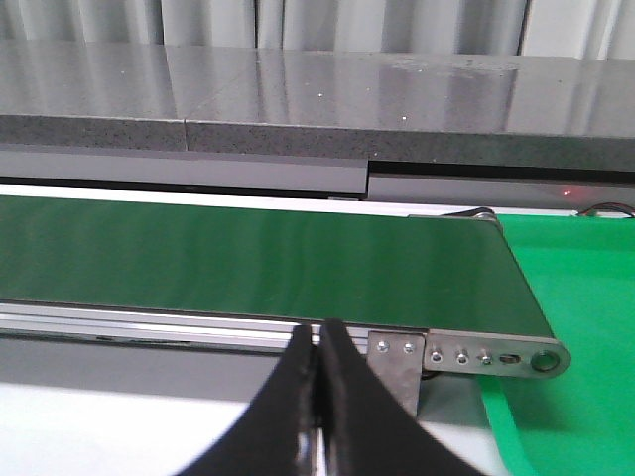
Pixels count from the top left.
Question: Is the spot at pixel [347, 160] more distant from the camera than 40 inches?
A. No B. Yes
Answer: A

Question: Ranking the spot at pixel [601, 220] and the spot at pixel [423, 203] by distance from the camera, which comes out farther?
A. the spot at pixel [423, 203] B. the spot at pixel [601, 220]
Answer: A

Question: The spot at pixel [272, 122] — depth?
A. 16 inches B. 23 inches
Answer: B

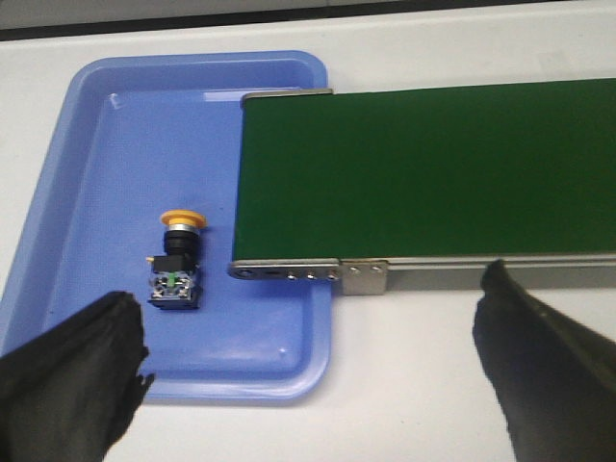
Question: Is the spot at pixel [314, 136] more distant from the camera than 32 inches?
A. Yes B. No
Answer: B

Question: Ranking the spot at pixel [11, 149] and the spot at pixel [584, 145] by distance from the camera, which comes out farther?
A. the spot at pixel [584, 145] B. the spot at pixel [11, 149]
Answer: B

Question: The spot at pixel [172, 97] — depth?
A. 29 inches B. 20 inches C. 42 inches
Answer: B

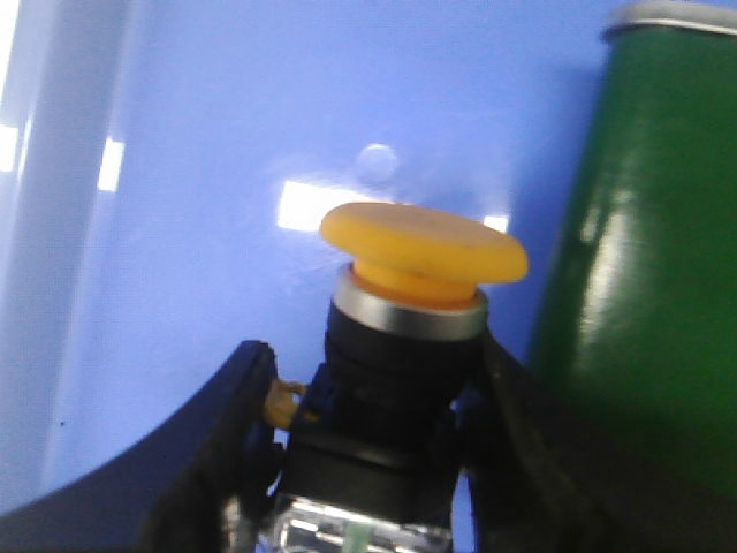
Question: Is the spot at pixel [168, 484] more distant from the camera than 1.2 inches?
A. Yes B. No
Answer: A

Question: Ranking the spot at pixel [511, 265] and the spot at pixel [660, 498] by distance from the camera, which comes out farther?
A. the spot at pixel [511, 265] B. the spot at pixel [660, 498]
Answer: A

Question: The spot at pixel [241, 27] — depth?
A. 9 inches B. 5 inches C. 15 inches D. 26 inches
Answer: A

